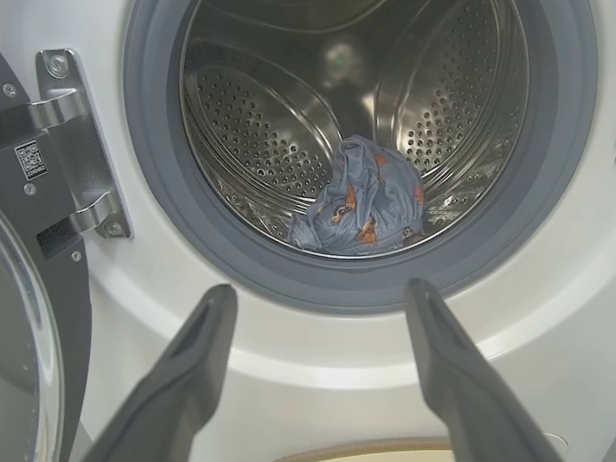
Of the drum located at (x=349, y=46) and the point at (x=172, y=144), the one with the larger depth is the drum located at (x=349, y=46).
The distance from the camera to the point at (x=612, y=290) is 0.323 m.
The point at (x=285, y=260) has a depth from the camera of 0.380 m.
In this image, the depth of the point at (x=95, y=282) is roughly 0.336 m.
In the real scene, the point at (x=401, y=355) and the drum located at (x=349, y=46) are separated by 0.376 m, point to point.
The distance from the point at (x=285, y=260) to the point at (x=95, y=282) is 0.153 m.
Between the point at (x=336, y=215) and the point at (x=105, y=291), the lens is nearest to the point at (x=105, y=291).
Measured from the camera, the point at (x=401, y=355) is 0.387 m away.
